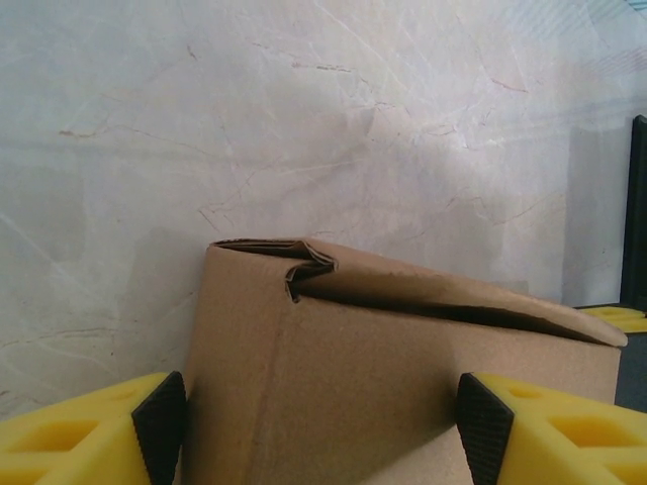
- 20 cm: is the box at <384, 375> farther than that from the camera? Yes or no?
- no
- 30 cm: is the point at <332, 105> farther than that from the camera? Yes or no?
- no
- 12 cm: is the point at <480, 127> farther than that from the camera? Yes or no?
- yes
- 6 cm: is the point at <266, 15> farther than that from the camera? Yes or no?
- yes
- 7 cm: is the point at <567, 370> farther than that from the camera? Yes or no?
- yes
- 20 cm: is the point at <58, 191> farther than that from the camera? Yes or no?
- no
